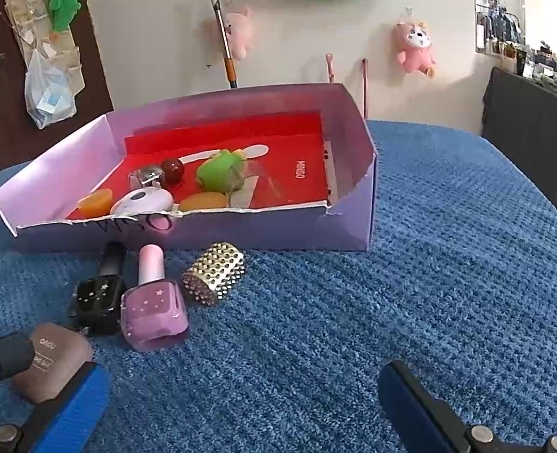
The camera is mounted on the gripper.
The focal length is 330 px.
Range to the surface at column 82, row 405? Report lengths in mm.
74 millimetres
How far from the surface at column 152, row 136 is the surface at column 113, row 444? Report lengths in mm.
364 millimetres
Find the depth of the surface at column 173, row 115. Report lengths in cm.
38.4 centimetres
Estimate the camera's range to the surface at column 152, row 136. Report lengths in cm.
38.9 centimetres
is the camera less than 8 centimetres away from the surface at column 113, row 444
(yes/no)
no
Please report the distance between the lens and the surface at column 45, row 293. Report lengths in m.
0.199 metres
